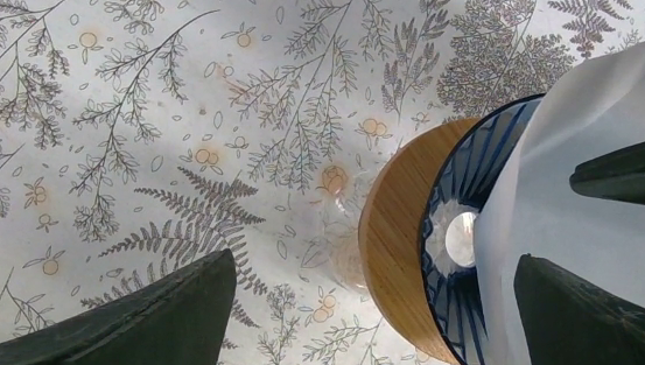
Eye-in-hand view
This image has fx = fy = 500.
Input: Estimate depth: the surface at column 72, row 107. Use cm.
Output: approximately 31.5 cm
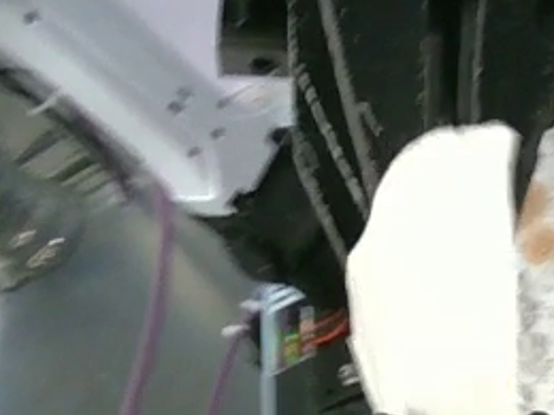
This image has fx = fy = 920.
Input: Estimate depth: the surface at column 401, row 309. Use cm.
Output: approximately 14.6 cm
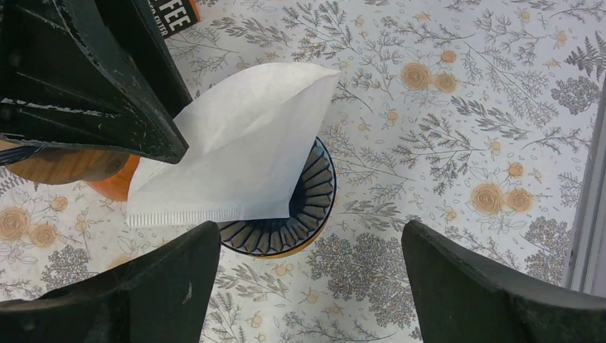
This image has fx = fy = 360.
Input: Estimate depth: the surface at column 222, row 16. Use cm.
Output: approximately 49.1 cm
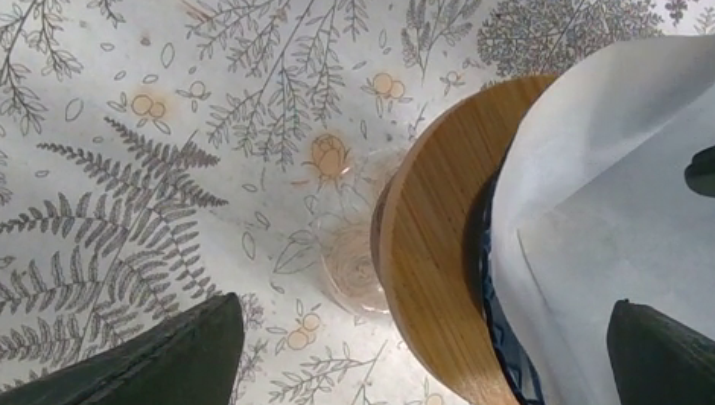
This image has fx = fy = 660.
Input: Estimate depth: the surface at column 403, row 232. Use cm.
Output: approximately 17.3 cm
